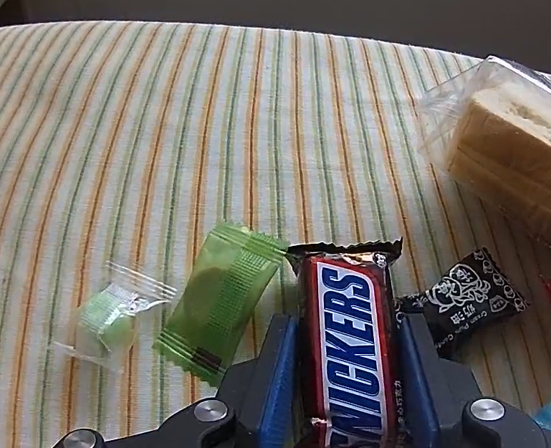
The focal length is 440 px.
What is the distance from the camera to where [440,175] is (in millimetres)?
177

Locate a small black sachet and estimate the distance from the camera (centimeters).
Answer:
(465, 302), 13.3 centimeters

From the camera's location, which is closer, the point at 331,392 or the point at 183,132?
the point at 331,392

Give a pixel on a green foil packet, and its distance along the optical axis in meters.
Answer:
(221, 302), 0.124 meters

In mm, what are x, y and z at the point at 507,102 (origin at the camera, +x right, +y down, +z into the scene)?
(78, -42, 132)

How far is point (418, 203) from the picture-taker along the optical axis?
0.167 meters

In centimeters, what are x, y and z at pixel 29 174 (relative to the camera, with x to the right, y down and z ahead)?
(-9.9, -1.8, 15.5)

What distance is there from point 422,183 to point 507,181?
42 mm

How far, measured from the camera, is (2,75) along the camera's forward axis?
188mm

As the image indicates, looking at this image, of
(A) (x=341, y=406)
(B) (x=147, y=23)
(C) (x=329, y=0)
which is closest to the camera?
(A) (x=341, y=406)

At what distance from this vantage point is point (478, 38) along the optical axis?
0.612 metres

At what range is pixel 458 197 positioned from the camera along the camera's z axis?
0.561ft

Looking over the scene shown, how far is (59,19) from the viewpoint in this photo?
578mm

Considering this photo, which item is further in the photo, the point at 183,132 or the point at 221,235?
the point at 183,132

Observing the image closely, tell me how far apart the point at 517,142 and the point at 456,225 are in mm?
45

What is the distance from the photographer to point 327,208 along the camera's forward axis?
0.161m

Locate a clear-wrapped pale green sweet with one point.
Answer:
(110, 320)

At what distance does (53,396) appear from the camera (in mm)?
113

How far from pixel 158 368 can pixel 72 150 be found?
0.313 ft
